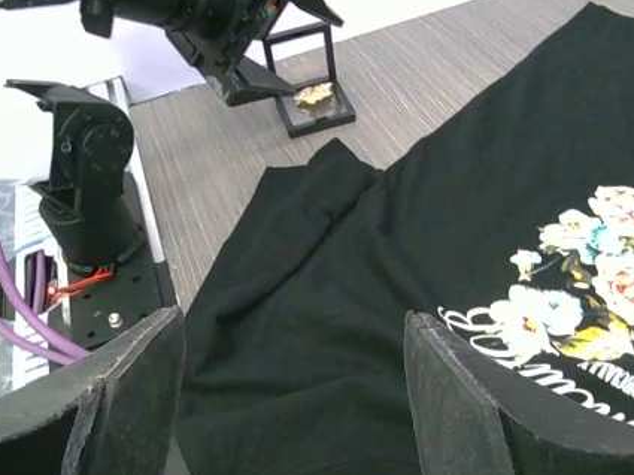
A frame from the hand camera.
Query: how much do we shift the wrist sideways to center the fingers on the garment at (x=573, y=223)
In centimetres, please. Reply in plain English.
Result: The lateral shift required before the jaws line up with the garment at (x=573, y=223) is 20.8 centimeters to the right.
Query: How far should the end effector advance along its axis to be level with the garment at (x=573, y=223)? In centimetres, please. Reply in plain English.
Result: For the fingertips to be even with the garment at (x=573, y=223), the arm must advance 22.2 centimeters.
